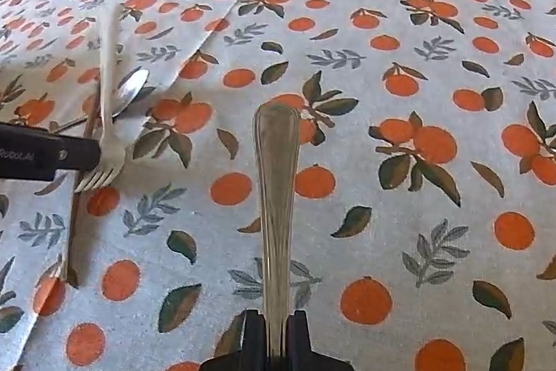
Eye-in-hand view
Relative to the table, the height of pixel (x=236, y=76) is 0 centimeters.
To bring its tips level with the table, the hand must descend 4 centimeters.
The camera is 16 centimeters above the table.
